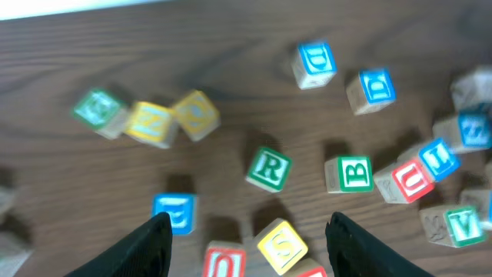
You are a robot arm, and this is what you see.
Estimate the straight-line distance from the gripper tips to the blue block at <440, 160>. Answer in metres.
0.217m.
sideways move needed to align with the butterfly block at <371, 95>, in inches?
4.6in to the right.
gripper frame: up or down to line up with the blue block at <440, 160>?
Down.
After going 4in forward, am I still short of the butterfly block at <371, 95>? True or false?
True.
